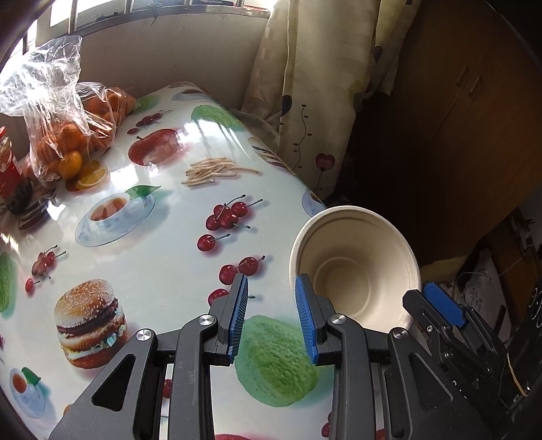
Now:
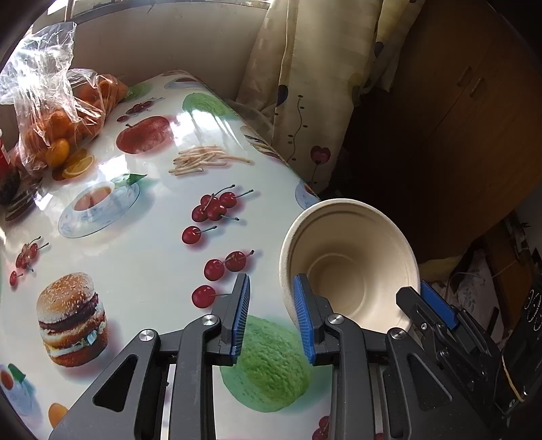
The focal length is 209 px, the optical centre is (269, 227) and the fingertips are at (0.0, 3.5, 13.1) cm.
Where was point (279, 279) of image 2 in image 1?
[289, 282]
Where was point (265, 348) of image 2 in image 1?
[277, 345]
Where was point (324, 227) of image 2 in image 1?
[329, 232]
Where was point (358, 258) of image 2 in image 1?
[362, 261]
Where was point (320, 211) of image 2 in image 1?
[326, 217]
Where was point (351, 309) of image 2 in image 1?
[356, 309]
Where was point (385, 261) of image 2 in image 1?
[388, 264]
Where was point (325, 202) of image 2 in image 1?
[330, 209]
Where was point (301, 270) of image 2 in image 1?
[307, 272]
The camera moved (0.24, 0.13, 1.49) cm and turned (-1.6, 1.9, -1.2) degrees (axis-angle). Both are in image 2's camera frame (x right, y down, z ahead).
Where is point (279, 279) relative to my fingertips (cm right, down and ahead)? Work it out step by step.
Same point in image 1: (289, 282)
Lens distortion: small
With the camera's turn undone = (289, 282) rotated by (1.6, -1.9, 1.2) degrees = (281, 276)
Shift in y = 276 - 279 = -3 px, too small to triangulate
Depth ≈ 13.0 cm
Right of the camera ≈ 0.6 cm
Down from the camera ≈ 3.4 cm
Offset = (right, down, depth) - fingertips = (0.6, 3.4, 13.0) - (0.0, 3.5, 13.1) = (0.6, -0.1, -0.1) cm
If I closed now, would that point be between the fingertips? yes
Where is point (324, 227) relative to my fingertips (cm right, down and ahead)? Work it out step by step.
Same point in image 1: (329, 232)
Lens distortion: small
With the camera's turn undone = (329, 232) rotated by (1.6, -1.9, 1.2) degrees = (321, 227)
Shift in x = 321 - 324 = -3 px, too small to triangulate
Depth ≈ 17.3 cm
Right of the camera = (x - centre x) * depth / focal length = (324 - 269) * 17.3 / 209 = 4.6 cm
Down from the camera = (y - centre y) * depth / focal length = (227 - 227) * 17.3 / 209 = 0.0 cm
Offset = (right, down, depth) - fingertips = (4.6, 0.0, 17.3) - (0.0, 3.5, 13.1) = (4.6, -3.5, 4.2) cm
If I closed now, would that point be between the fingertips? no
